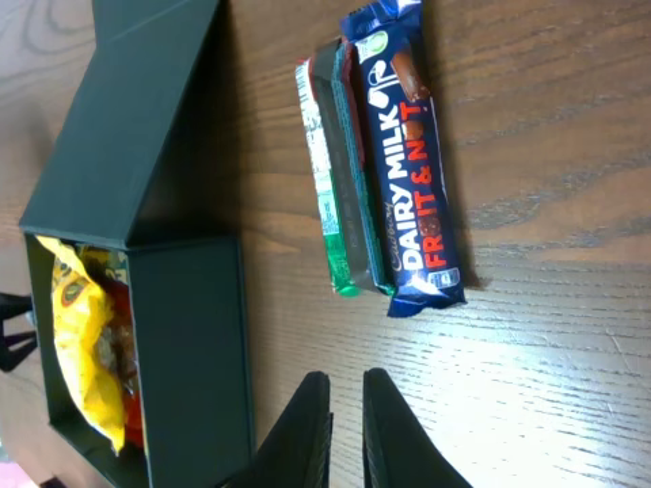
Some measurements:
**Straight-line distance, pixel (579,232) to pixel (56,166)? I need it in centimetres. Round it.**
39 centimetres.

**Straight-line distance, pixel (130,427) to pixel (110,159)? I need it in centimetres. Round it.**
21 centimetres.

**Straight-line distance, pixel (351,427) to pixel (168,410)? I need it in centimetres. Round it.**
12 centimetres.

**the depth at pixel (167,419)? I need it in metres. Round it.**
0.28 metres.

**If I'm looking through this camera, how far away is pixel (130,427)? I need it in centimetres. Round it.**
36 centimetres.

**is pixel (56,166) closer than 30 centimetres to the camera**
No.

